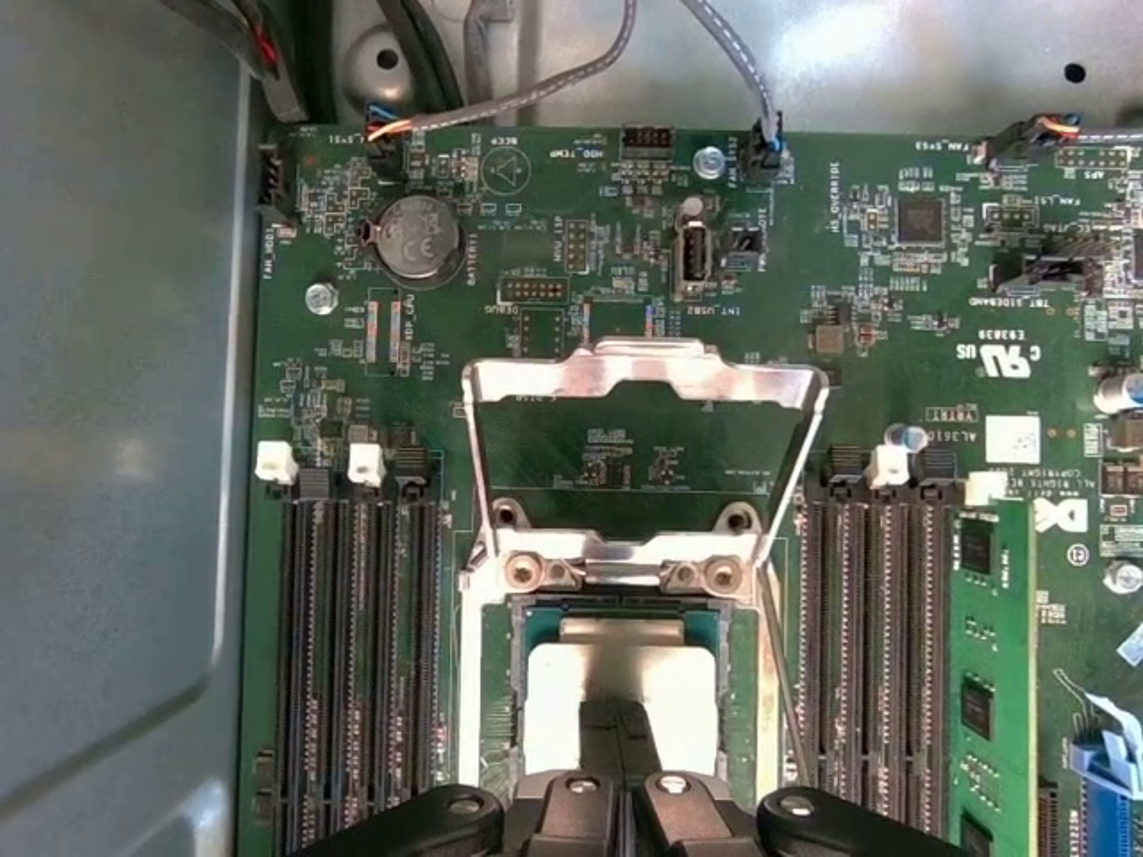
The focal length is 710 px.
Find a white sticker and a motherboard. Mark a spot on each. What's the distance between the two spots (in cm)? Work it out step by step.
White sticker: at (1009, 436), depth: about 17.0 cm
Motherboard: at (911, 486), depth: about 15.8 cm
Offset across the image: about 3.2 cm
Depth offset = 17.0 - 15.8 = 1.2 cm
Distance = sqrt(offset across the image^2 + depth offset^2) = sqrt(3.2^2 + 1.2^2) = 3.4 cm
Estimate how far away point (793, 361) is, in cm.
17.1
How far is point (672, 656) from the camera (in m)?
0.159
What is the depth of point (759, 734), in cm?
16.6
